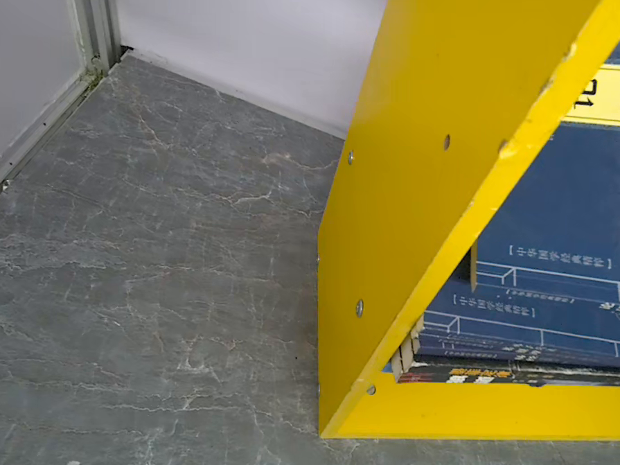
The point at <605, 358> sits 239 millimeters from the camera.
Between the point at <569, 282> and the point at <373, 7>, the greater distance from the camera belongs to the point at <373, 7>.
Along the camera's viewing axis, the point at <77, 174> is 490 millimeters out.
Of the point at <492, 335> and the point at <368, 27>, the one nearer the lens is the point at <492, 335>.
The segment joining the point at <240, 434> and the point at <569, 282> has a length of 273 millimeters.
